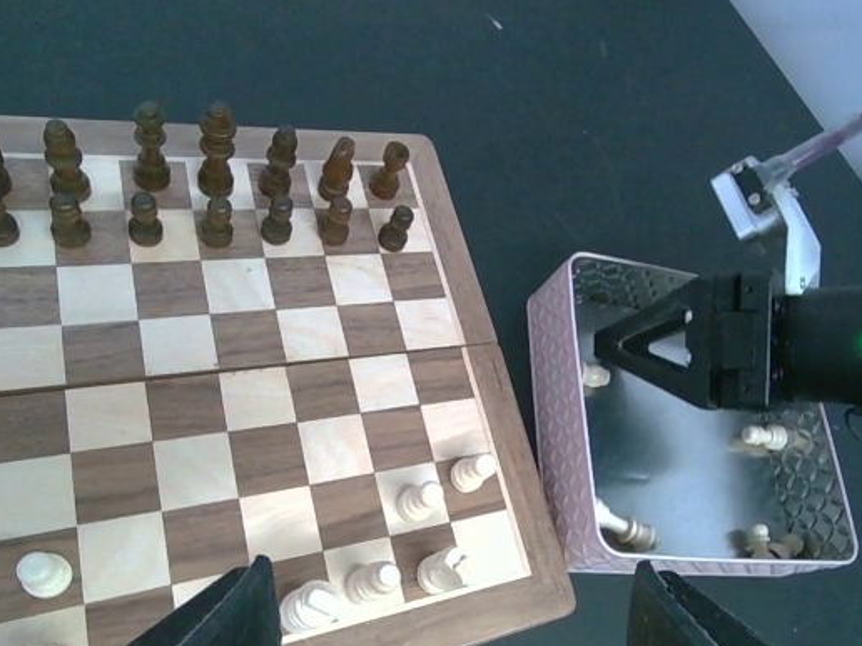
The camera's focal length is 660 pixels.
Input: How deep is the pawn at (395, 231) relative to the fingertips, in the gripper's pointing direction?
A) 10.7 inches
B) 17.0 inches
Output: A) 10.7 inches
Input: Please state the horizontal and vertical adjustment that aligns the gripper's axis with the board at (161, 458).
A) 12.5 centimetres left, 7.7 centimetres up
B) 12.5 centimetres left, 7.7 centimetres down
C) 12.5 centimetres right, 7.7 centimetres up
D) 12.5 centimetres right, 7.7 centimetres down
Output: B) 12.5 centimetres left, 7.7 centimetres down
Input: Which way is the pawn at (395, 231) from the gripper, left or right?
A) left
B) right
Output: A) left
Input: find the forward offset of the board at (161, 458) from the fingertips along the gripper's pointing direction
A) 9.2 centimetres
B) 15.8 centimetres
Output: B) 15.8 centimetres
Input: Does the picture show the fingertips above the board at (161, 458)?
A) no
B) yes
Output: A) no
